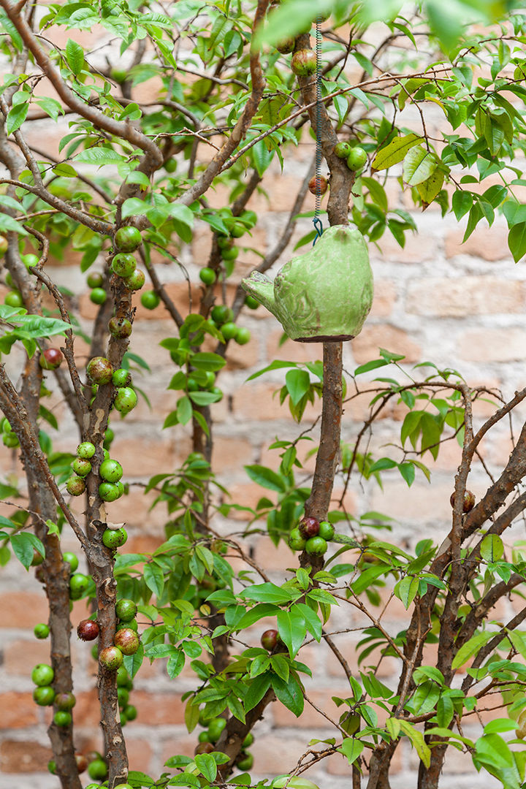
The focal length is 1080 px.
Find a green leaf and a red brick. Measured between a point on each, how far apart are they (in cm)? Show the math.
Green leaf: pixel (394, 151), depth ≈ 106.4 cm
Red brick: pixel (383, 341), depth ≈ 161.4 cm
Difference across the image ≈ 16.7 cm
Depth difference = 161.4 - 106.4 = 55.0 cm
Distance = sqrt(difference across the image^2 + depth difference^2) = sqrt(16.7^2 + 55.0^2) = 57.5 cm
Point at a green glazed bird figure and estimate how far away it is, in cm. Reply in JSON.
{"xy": [320, 288], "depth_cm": 94.7}
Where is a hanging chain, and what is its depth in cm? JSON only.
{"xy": [318, 141], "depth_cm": 102.9}
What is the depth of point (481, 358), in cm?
161.3
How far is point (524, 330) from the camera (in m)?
1.616
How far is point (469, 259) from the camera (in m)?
1.623
